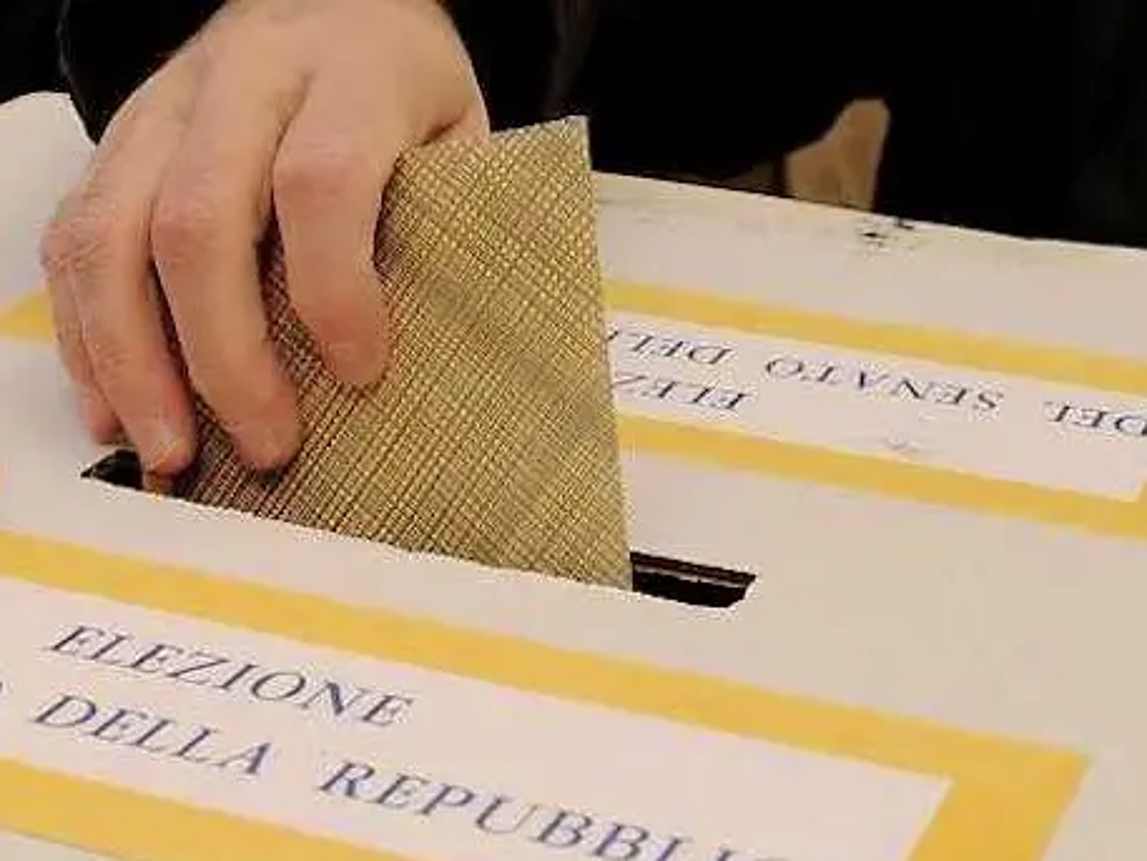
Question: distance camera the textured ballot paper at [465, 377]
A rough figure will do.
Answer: Around 91 centimeters.

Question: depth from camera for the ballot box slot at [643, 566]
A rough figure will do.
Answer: I'd estimate 89 centimeters.

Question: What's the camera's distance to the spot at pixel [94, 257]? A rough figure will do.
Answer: About 94 centimeters.

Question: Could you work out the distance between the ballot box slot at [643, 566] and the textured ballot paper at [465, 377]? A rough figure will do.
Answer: About 7 centimeters apart.

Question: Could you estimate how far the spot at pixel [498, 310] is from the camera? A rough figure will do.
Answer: The spot at pixel [498, 310] sits about 90 centimeters away.

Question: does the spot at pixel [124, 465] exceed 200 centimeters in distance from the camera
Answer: no

